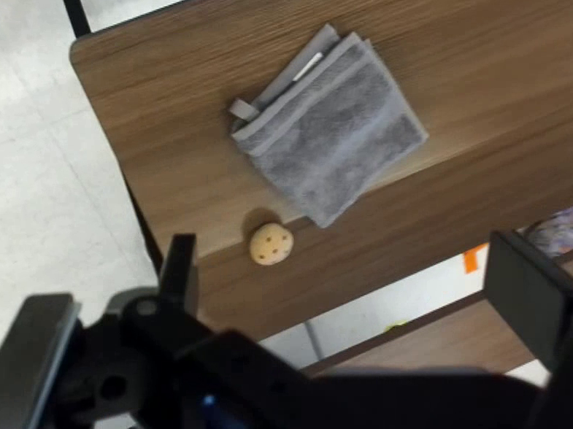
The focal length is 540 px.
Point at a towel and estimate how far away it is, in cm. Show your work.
Location: (334, 130)
Edge pixels: (264, 178), (390, 73)
Size in the image = sqrt((390 - 264)^2 + (178 - 73)^2) = 164 px
Physical size ≈ 17.5 cm
Distance = focal length * physical size / size in the image = 540 * 17.5 / 164 = 57.6 cm
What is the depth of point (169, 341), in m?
0.102
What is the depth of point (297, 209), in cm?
64.8
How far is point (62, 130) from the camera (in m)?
1.185
